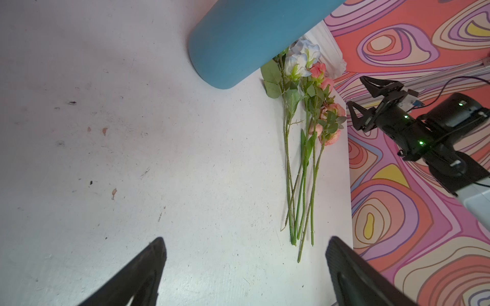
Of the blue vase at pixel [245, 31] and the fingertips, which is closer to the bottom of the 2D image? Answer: The fingertips.
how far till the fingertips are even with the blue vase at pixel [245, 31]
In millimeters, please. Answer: 171 mm.
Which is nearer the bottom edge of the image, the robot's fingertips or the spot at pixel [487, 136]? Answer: The robot's fingertips.
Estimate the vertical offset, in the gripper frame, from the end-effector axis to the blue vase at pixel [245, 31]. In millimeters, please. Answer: Up: 114 mm.
